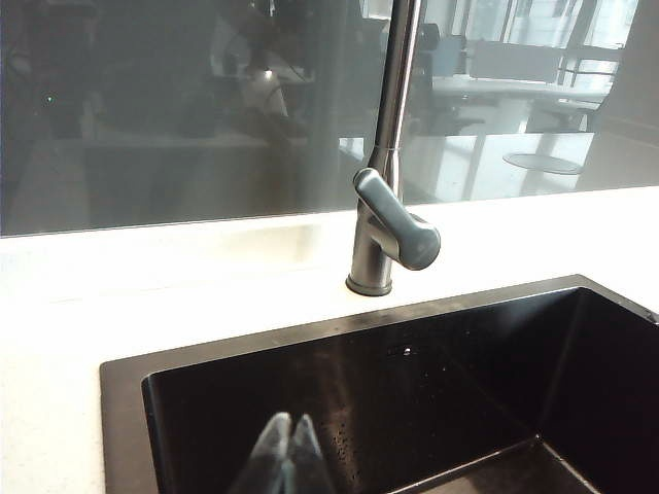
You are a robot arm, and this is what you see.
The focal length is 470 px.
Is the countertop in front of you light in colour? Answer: Yes, the countertop is light in colour.
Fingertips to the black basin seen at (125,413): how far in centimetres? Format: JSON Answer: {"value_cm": 23.6}
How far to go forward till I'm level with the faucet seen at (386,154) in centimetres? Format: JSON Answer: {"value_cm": 33.5}
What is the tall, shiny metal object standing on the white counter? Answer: It is a faucet.
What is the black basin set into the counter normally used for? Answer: It is normally used for washing things and draining away water.
